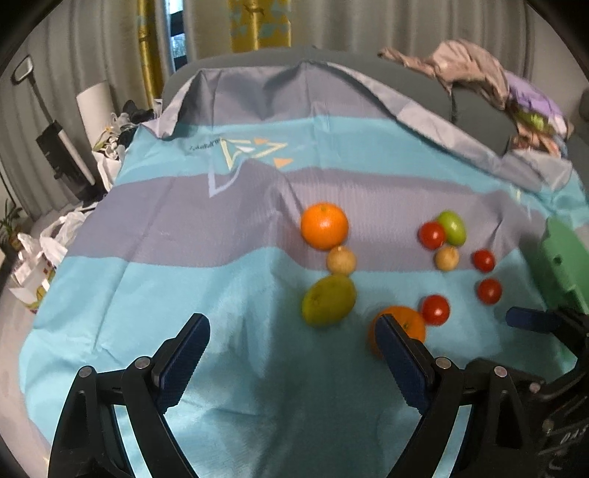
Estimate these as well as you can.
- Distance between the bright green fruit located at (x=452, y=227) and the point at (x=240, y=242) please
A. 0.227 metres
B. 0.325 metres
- A
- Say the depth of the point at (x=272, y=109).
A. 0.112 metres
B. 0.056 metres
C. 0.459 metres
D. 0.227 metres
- C
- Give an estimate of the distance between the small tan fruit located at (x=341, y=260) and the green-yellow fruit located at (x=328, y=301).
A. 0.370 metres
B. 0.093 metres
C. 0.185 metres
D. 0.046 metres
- D
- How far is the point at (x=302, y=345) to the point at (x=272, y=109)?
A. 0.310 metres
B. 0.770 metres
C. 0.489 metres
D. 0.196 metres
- C
